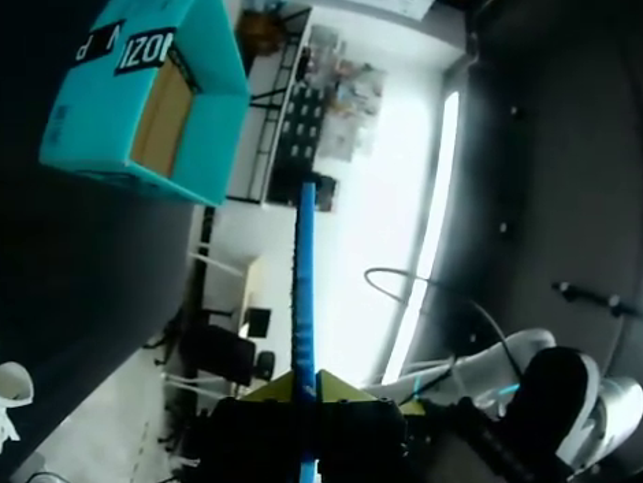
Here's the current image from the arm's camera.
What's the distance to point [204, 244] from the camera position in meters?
3.00 metres.

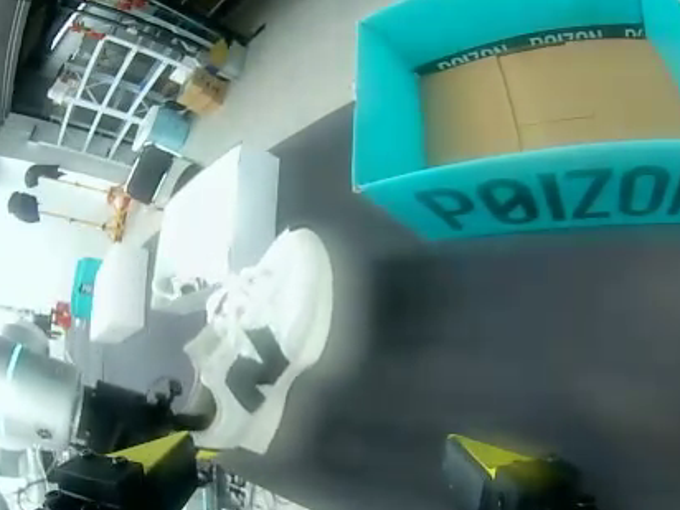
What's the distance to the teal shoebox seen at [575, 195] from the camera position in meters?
0.26 metres.

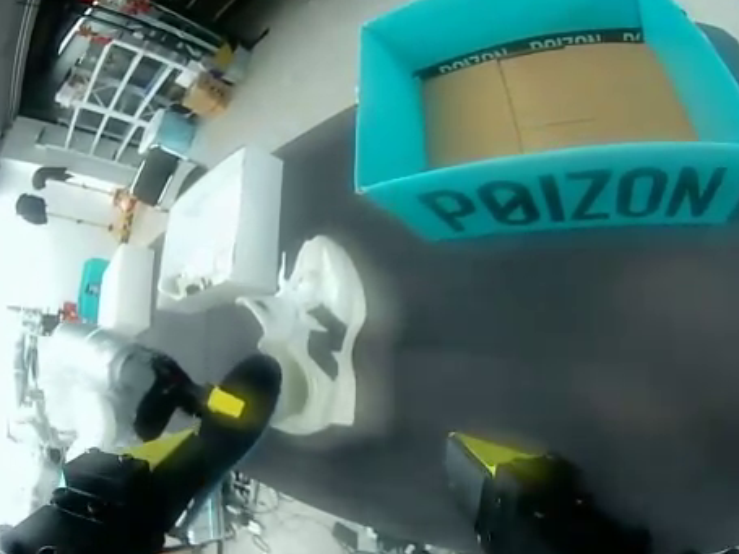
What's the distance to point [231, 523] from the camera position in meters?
1.64 metres.

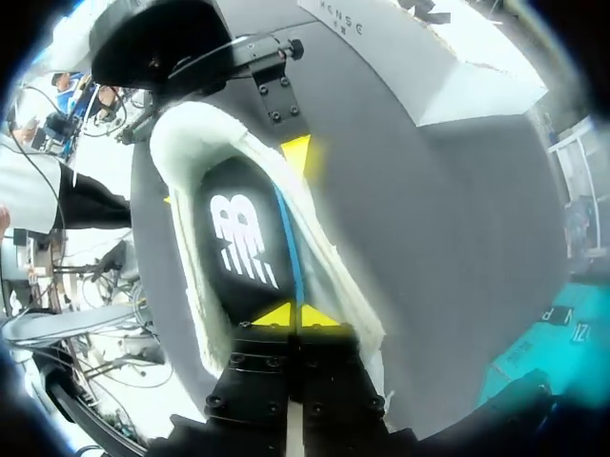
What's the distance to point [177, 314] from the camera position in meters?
0.19 metres.

